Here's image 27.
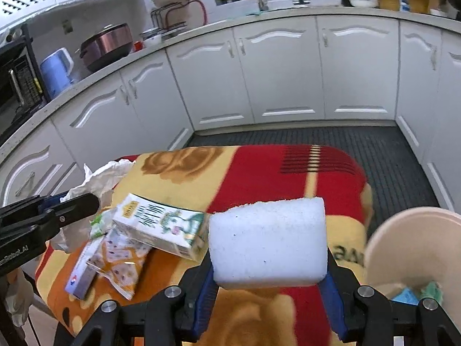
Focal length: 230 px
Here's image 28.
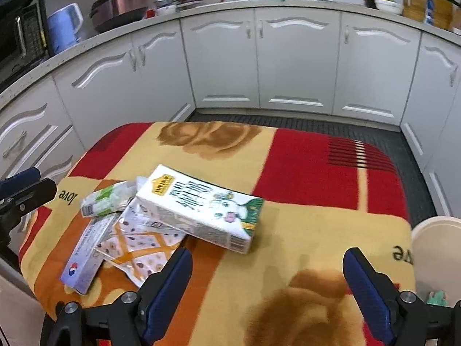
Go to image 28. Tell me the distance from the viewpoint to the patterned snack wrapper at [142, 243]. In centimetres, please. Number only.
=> 18.9
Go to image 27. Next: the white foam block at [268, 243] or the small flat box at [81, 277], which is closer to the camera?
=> white foam block
